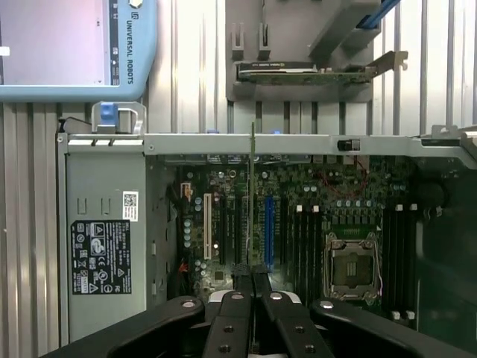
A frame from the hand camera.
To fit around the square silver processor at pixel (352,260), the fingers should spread 7.6 centimeters.
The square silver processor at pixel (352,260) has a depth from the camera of 40.1 centimeters.
